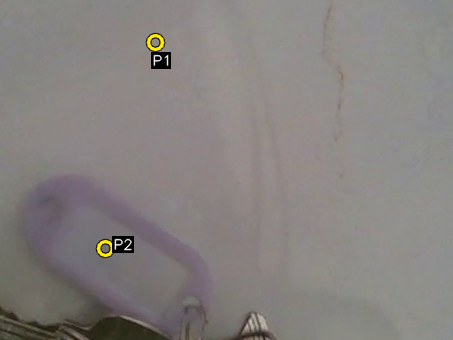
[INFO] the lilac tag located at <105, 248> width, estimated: 23 millimetres.
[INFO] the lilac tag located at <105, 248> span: 47 millimetres.
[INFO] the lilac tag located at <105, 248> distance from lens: 125 millimetres.
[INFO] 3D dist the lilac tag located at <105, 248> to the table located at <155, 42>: 57 millimetres.
